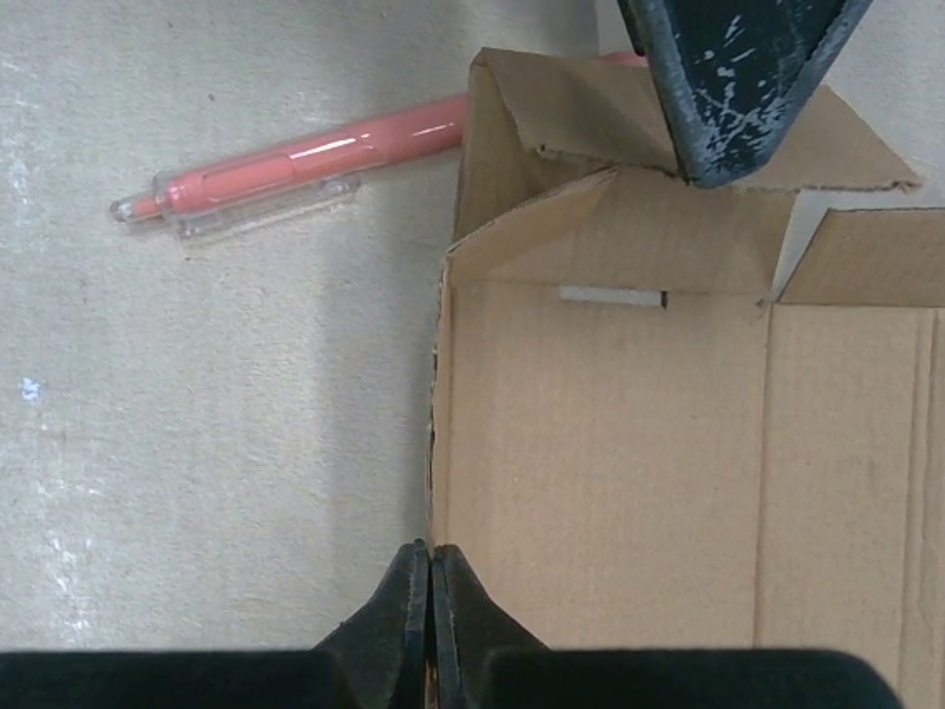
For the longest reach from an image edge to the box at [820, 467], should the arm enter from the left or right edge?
Left
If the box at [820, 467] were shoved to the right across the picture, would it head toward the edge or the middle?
The edge
